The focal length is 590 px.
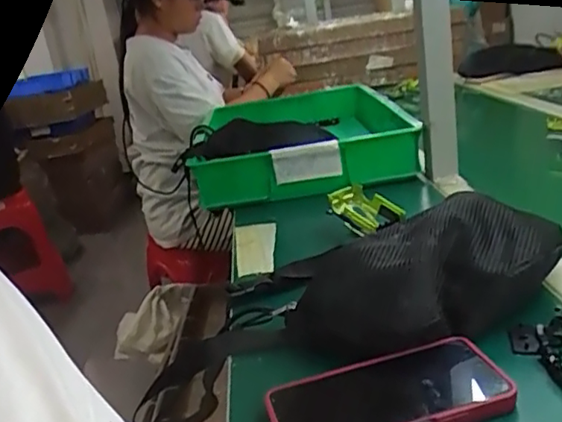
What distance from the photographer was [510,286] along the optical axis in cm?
47.9

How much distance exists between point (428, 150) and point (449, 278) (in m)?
0.511

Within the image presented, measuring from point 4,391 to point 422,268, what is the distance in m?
0.352

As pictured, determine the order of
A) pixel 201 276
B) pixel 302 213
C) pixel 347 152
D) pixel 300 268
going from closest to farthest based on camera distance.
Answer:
pixel 300 268
pixel 302 213
pixel 347 152
pixel 201 276

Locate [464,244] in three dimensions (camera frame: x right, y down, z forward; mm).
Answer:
(152, 27, 486)

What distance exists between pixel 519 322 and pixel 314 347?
0.557 ft

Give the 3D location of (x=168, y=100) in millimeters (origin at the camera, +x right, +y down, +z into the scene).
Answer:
(-247, -242, 1286)

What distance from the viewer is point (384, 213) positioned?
73.1 cm

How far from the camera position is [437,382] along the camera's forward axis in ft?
1.833

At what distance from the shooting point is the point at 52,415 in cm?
23.2

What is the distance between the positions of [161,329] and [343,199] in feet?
2.600

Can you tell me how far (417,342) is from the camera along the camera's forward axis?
44.3cm

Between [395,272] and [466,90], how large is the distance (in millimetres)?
1163

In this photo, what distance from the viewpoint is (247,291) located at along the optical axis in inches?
23.25

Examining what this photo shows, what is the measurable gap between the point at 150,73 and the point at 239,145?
1.166 ft

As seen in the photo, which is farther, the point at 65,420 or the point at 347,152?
the point at 347,152

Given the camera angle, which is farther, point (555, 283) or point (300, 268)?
point (300, 268)

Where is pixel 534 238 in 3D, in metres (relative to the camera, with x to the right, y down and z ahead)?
(0.221, 0.024, 0.514)

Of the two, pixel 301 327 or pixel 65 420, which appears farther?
pixel 301 327

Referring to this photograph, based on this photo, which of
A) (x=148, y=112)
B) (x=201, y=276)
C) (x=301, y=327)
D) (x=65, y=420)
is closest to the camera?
(x=65, y=420)

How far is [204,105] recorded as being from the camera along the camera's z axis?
1.268 metres

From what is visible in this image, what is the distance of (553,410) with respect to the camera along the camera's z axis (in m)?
0.412

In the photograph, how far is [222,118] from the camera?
4.263 ft
